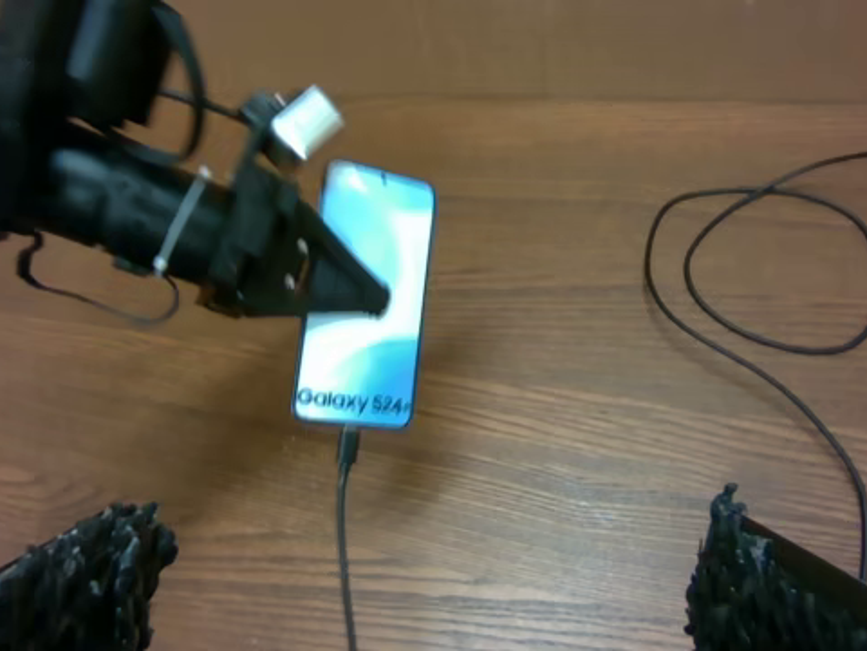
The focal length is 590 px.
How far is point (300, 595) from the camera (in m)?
0.459
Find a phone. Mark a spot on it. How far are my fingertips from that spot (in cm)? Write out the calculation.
Where the fingertips would meet: pixel (432, 538), depth ≈ 9.5 cm
Phone: pixel (360, 346), depth ≈ 34.5 cm
Forward = object depth - fingertip depth = 34.5 - 9.5 = 25.0 cm
Right of the fingertips ≈ -4.3 cm
Down from the fingertips ≈ -2.1 cm
Distance = sqrt(forward^2 + right^2 + down^2) = sqrt(25.0^2 + (-4.3)^2 + (-2.1)^2) = 25.5 cm
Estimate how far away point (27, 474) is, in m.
0.560
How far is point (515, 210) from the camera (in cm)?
61.9
